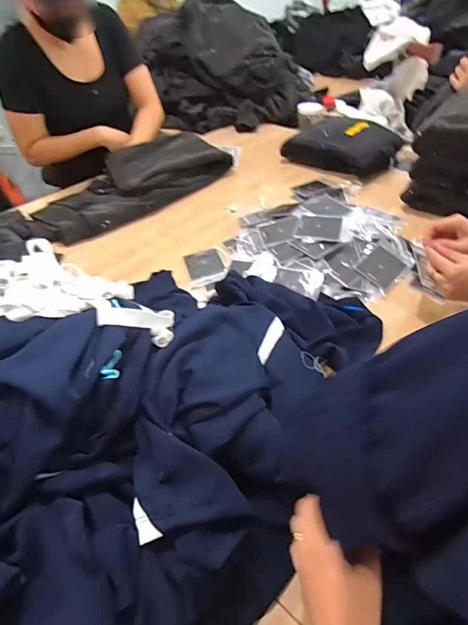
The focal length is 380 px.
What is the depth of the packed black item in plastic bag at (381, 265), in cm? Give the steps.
Opposite edges: (363, 258), (394, 284)
Actual span: about 8.8 cm
Span in the image = sqrt((394 - 363)^2 + (284 - 258)^2) = 40 px
Distance = focal length * actual span / span in the image = 380 * 8.8 / 40 = 83.6 cm
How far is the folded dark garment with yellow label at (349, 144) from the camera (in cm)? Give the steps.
Opposite edges: (290, 137), (393, 163)
Actual span: about 34.9 cm
Span in the image = sqrt((393 - 290)^2 + (163 - 137)^2) = 106 px
Distance = focal length * actual span / span in the image = 380 * 34.9 / 106 = 125.1 cm
